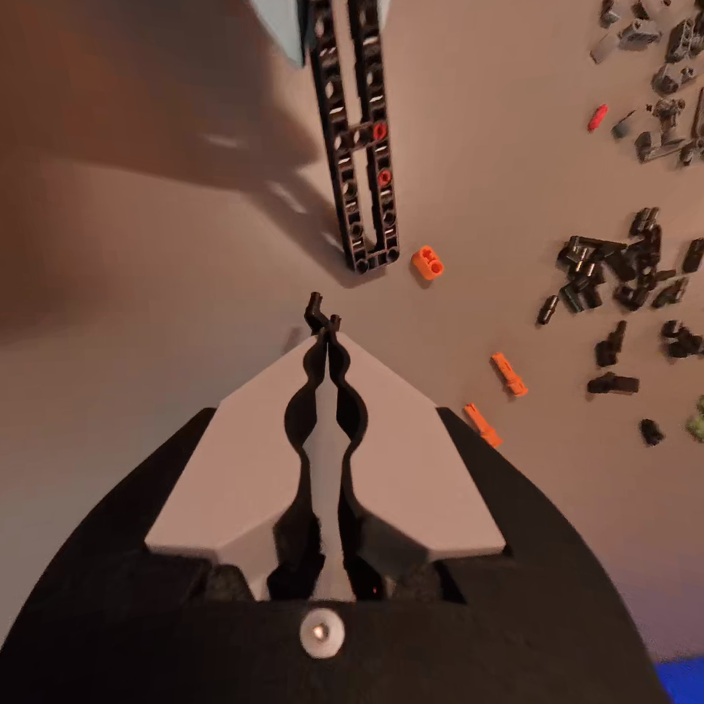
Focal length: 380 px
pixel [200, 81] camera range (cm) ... 16.4
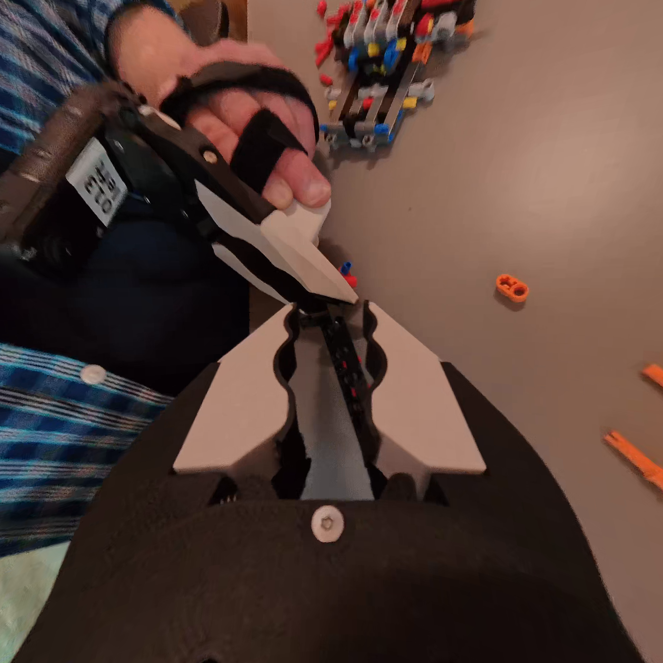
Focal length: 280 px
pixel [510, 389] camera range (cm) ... 13.6
